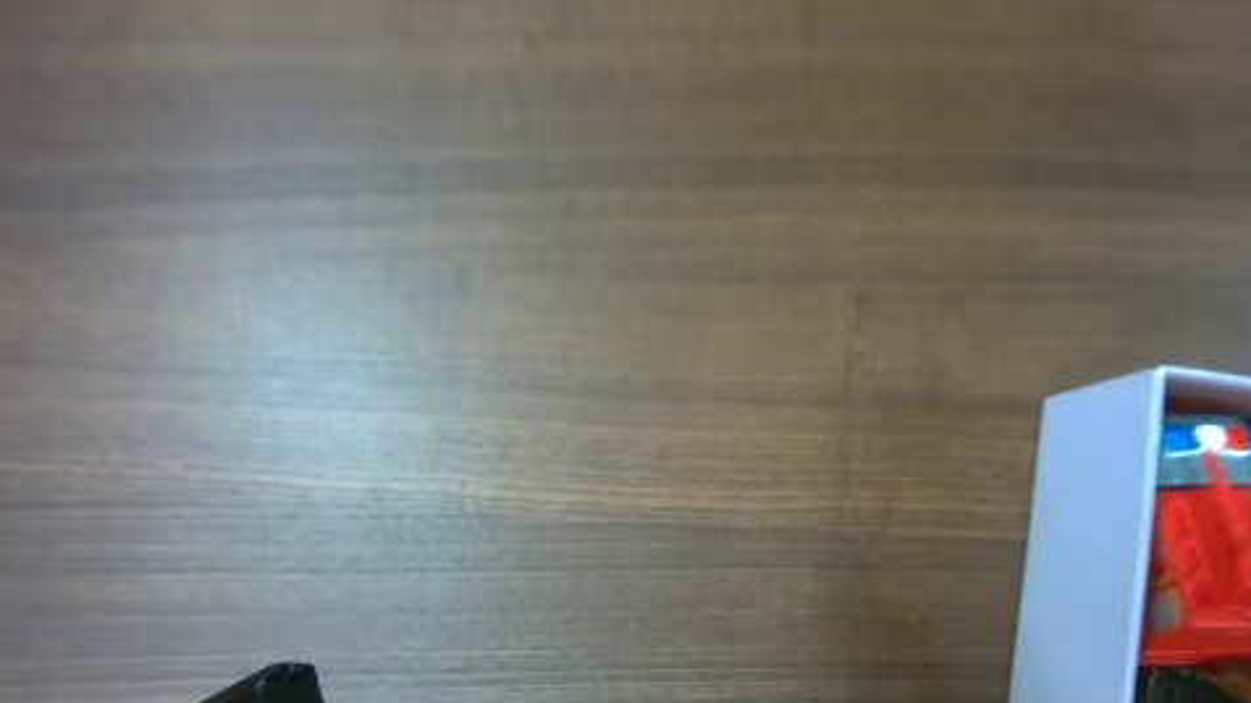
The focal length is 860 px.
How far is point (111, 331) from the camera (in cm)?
34.9
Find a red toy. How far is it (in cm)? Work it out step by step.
Position in the image: (1233, 599)
Opposite edges: (1233, 486), (1233, 657)
Size in pixels = 657 - 486 = 171 px
True size ≈ 5.7 cm
Depth = focal length * true size / size in pixels = 860 * 5.7 / 171 = 28.7 cm
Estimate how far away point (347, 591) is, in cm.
34.1
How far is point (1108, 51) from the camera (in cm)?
37.7
